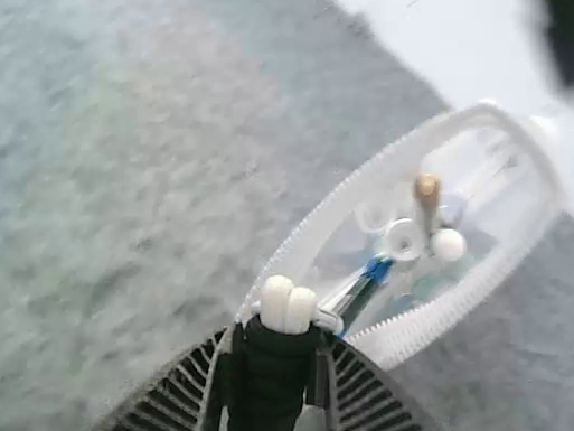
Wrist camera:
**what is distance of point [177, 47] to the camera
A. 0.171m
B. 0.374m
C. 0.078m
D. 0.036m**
B.

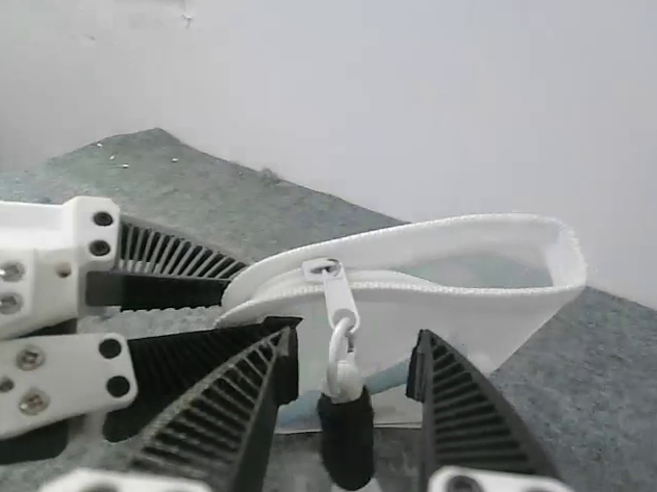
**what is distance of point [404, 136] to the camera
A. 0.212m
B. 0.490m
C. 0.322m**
B.

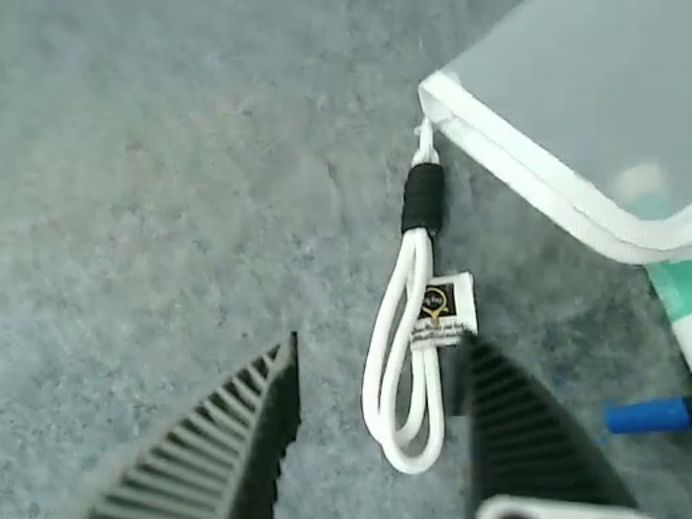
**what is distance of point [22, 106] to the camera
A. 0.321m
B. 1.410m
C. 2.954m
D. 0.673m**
A.

